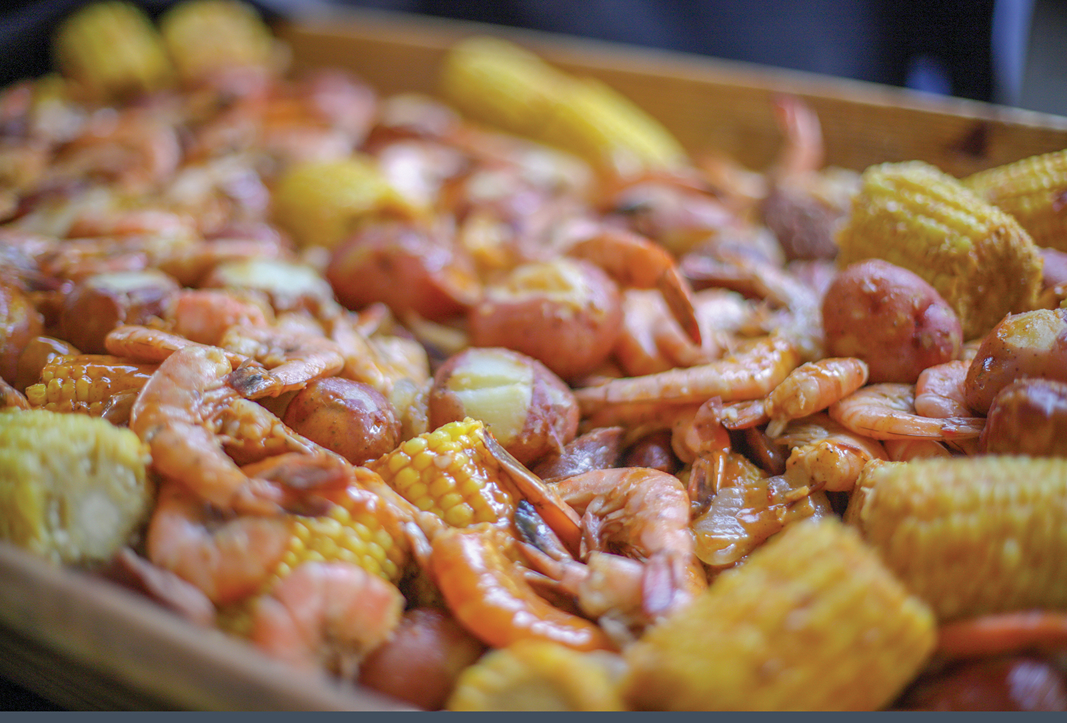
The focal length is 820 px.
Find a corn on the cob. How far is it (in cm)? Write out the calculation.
Pixel: (789, 633)
Edge pixels: (631, 669), (923, 603)
Apparent span = √((923 - 631)² + (669 - 603)²) = 299 px
True span ≈ 6.5 cm
Depth = focal length × true span / apparent span = 820 × 6.5 / 299 = 17.8 cm
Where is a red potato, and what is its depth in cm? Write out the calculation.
Pixel: (403, 272)
Edge pixels: (330, 260), (478, 284)
Apparent span = √((478 - 330)² + (284 - 260)²) = 150 px
True span ≈ 5.7 cm
Depth = focal length × true span / apparent span = 820 × 5.7 / 150 = 31.2 cm
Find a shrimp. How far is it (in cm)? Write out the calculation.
Pixel: (704, 379)
Edge pixels: (579, 402), (798, 359)
Apparent span = √((798 - 579)² + (402 - 359)²) = 223 px
True span ≈ 7.1 cm
Depth = focal length × true span / apparent span = 820 × 7.1 / 223 = 26.1 cm
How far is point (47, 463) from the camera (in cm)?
20.2
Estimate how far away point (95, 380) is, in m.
0.239
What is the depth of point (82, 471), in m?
0.202
